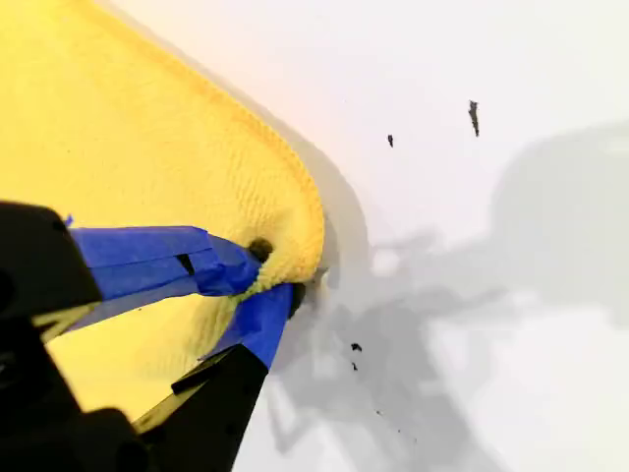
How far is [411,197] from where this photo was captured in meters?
0.137

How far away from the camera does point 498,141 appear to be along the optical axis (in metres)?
0.122

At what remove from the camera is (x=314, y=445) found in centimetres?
19.5

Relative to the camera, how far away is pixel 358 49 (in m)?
0.128

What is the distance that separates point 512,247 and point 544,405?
0.182 ft

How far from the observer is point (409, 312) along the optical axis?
152 millimetres

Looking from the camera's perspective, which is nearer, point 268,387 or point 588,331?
point 588,331

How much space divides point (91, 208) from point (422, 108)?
0.123m

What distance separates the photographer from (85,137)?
0.162 m

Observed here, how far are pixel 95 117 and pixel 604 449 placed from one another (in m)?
0.204

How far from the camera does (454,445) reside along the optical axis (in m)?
0.164

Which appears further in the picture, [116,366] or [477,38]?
[116,366]

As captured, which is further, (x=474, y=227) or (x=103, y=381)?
(x=103, y=381)

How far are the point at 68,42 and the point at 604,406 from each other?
0.709 feet

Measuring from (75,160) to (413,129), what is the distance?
0.123m

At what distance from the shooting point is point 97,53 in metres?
0.156

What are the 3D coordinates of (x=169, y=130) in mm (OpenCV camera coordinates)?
(-50, -35, 148)

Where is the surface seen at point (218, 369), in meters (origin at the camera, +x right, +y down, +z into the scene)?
(-0.021, 0.028, 0.093)

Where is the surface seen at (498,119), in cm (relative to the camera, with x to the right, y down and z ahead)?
(4.9, -3.1, 12.0)

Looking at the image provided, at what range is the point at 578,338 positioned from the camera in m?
0.132

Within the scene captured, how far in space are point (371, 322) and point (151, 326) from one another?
0.084 meters
